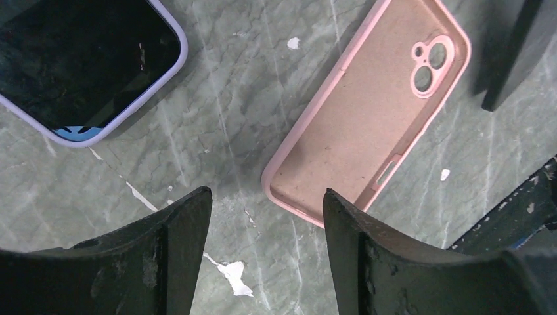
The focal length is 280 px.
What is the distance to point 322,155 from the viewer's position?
7.15 inches

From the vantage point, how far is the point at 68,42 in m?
0.115

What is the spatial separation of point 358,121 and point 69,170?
164mm

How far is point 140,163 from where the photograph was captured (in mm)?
148

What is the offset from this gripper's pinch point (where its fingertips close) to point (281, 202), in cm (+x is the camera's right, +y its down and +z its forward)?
(0.8, 1.0, 2.8)

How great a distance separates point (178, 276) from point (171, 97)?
8.7 cm

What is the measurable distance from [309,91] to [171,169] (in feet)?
0.295

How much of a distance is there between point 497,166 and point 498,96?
0.074 m

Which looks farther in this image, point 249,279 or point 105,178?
point 249,279

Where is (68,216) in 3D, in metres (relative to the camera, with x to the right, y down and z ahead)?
(-0.108, 0.030, 0.145)

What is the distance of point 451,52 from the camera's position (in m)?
0.188

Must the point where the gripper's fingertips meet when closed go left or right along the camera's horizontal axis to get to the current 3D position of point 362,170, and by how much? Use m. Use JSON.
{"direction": "right", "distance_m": 0.065}

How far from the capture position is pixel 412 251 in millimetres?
70

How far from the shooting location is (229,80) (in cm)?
15.0

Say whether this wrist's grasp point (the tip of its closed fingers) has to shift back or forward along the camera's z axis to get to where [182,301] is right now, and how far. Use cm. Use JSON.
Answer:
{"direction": "back", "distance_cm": 4.3}

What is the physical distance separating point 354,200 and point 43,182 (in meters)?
0.181

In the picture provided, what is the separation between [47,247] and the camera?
0.479 feet

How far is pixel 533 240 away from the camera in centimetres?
28.7

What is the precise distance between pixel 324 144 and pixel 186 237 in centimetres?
10.4

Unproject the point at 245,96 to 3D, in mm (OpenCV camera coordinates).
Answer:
(-17, -35, 155)

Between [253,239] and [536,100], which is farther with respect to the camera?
[536,100]

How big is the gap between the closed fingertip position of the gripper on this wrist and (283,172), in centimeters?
3.0

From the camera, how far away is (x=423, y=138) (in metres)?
0.206

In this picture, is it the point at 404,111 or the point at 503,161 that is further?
the point at 503,161

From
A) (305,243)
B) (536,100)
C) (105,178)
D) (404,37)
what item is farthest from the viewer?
(536,100)

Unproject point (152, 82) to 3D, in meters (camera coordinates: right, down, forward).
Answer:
(-0.057, -0.035, 0.129)

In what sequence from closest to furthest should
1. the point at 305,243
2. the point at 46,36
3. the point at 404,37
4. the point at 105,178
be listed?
1. the point at 46,36
2. the point at 105,178
3. the point at 404,37
4. the point at 305,243
